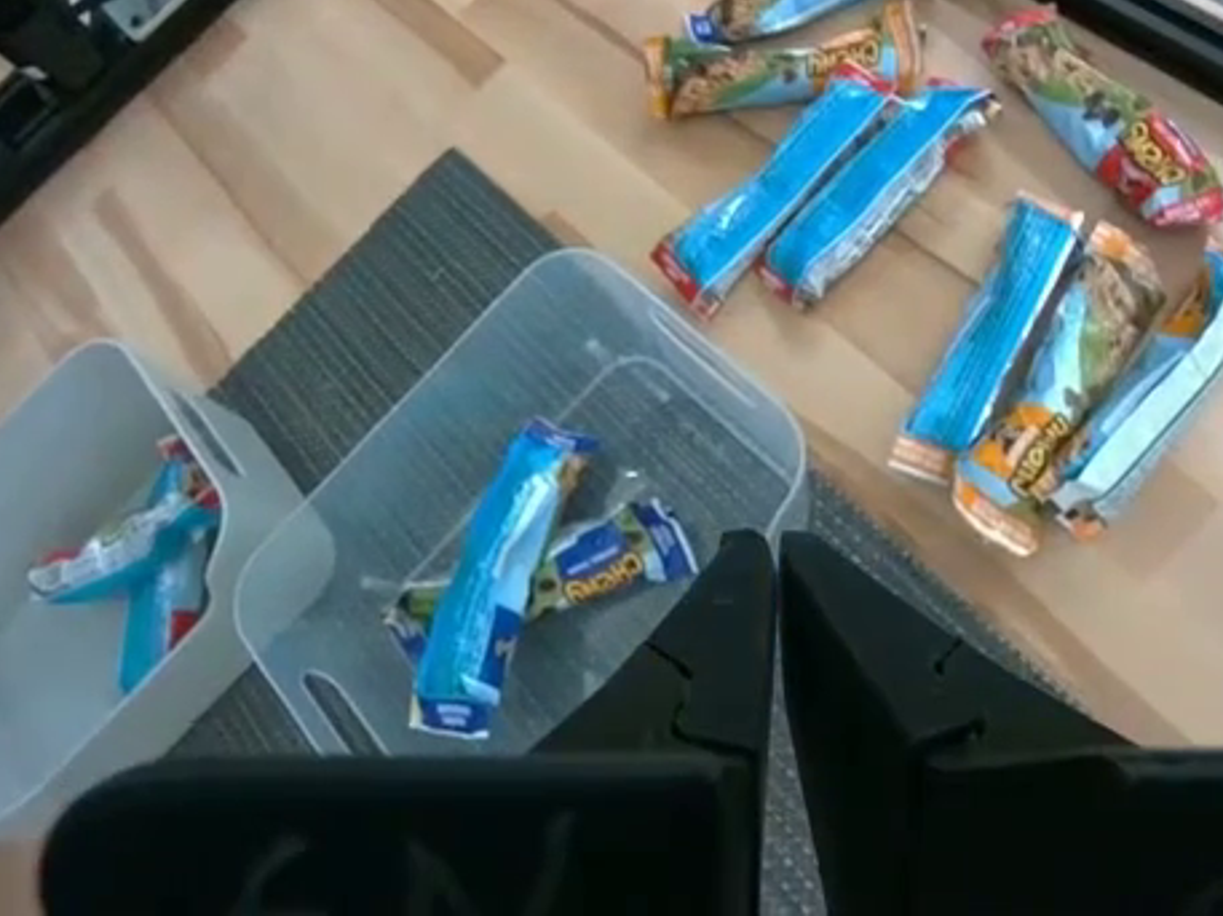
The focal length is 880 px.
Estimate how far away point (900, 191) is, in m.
0.382
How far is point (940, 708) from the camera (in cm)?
6.5
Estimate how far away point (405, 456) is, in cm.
35.4
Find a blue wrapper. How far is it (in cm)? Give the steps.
Pixel: (477, 622)
Endpoints: (439, 733), (553, 427)
Apparent size = √((553 − 439)² + (733 − 427)²) = 327 px
Real size ≈ 12.9 cm
Depth = focal length × real size / apparent size = 880 × 12.9 / 327 = 34.7 cm
